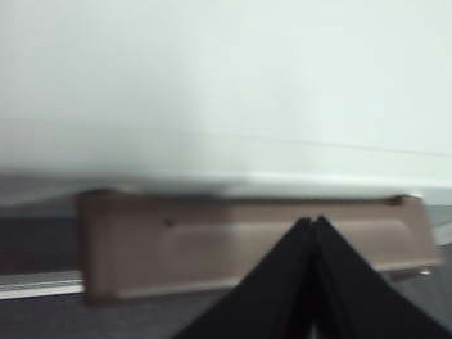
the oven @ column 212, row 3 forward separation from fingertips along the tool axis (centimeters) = 9
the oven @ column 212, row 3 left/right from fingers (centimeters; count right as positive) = -3
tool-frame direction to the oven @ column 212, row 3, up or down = up
